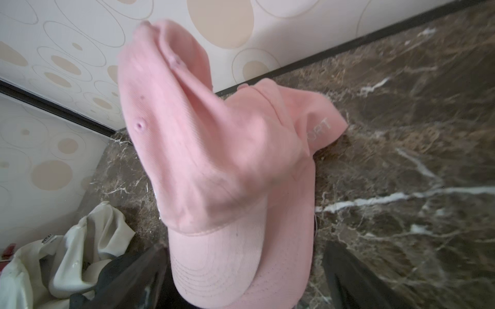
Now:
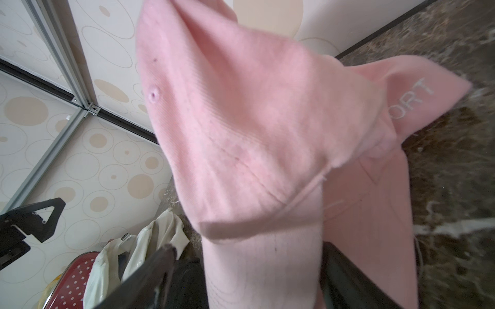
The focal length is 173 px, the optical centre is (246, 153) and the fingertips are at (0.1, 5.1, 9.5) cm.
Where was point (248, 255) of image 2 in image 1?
[216, 241]
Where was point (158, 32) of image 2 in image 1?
[150, 80]
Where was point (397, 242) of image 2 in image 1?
[305, 218]
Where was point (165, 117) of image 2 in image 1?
[151, 144]
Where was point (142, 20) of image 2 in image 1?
[130, 61]
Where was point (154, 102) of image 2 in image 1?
[140, 131]
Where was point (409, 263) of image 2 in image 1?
[310, 229]
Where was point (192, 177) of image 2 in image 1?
[173, 189]
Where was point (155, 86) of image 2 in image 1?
[142, 119]
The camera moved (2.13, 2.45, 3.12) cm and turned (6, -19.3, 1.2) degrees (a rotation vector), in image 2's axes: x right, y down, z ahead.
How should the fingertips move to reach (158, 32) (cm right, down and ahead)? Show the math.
Match in image 1: (150, 80)
Lens distortion: small
Without the rotation = (150, 80) rotated by (-6, 19.3, -1.2) degrees = (217, 109)
Disparity in y = 109 - 32 = 77 px
Pixels from centre = 109 - 153 = -44 px
Depth = (focal length * move down - pixels from centre * move ahead) / disparity = (173 * 2.45 - (-44) * 3.12) / 77 = (423.85 - (-137.28)) / 77 = 561.13 / 77 = 7.3 cm
Right of the camera ~ -3.7 cm
Down from the camera ~ -4.8 cm
Offset = (right, down, depth) - fingertips = (-3.7, -4.8, 7.3) - (0.1, 5.1, 9.5) = (-3.8, -9.9, -2.2) cm
Would closing now pinch that exact spot? no
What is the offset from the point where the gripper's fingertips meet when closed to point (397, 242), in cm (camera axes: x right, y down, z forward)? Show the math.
Match in image 1: (305, 218)
Lens distortion: small, but non-square pixels can throw off triangulation
Depth ~ 10.5 cm
Right of the camera ~ 9.1 cm
Down from the camera ~ 5.1 cm
Offset = (right, down, depth) - fingertips = (9.1, 5.1, 10.5) - (0.1, 5.1, 9.5) = (9.0, 0.0, 1.0) cm
Would closing now pinch that exact spot? no
